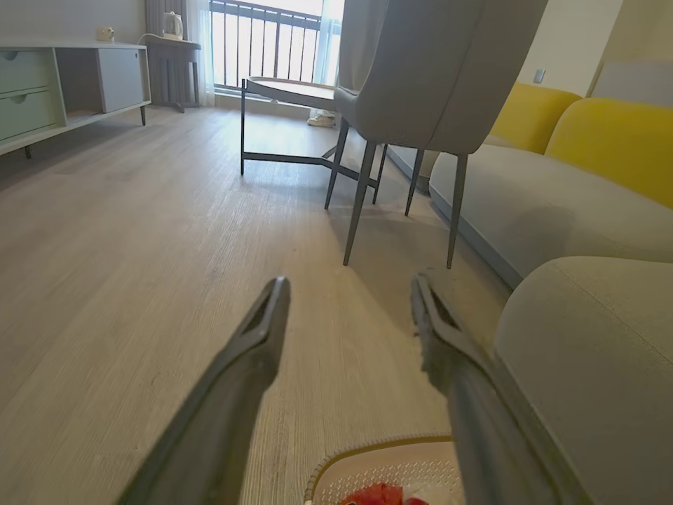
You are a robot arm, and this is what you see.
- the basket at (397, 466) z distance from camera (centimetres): 48.7
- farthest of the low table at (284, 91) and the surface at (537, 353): low table at (284, 91)
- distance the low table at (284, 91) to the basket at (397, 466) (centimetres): 141.4
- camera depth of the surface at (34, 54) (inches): 54.1
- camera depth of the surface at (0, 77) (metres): 1.242
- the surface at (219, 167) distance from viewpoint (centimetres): 189.2
